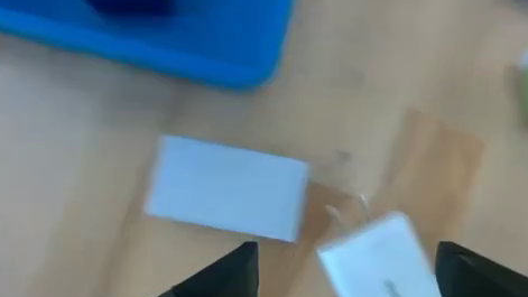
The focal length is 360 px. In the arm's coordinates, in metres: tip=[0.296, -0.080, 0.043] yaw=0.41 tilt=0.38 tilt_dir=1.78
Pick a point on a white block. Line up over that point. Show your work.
White block: at (382, 281)
Where the gripper would land: (335, 242)
Gap right in the picture ≈ 0.019 m
Gap up in the picture ≈ -0.016 m
Picture right, in the arm's axes = (cos(yaw), sin(yaw)) = (cos(0.41), sin(0.41)) = (0.917, 0.399)
Picture up, in the arm's axes = (-sin(yaw), cos(yaw)) = (-0.399, 0.917)
Move = gap right · picture right + gap up · picture up = 0.019 · (0.917, 0.399) + (-0.016) · (-0.399, 0.917) = (0.024, -0.007) m
New position = tip + move = (0.296, -0.080) + (0.024, -0.007) = (0.320, -0.087) m
Length of the move = √(0.024² + (-0.007)²) = 0.025 m
Lined up before the move (within 0.02 m)? 0.025 ≥ 0.02, so no
